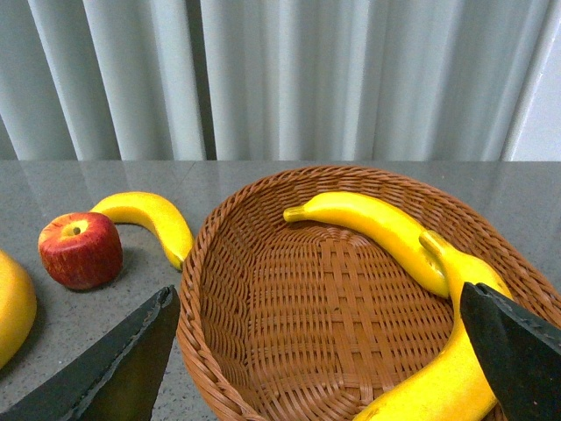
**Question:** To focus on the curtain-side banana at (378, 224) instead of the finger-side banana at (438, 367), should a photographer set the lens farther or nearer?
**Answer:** Farther.

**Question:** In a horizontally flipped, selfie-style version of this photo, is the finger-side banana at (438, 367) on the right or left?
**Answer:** Left.

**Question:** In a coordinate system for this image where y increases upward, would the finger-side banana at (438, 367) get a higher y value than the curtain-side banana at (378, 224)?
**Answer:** No.

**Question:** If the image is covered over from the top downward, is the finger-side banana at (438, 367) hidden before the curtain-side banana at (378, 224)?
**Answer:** No.

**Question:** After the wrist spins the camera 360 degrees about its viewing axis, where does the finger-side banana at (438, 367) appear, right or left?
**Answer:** Right.

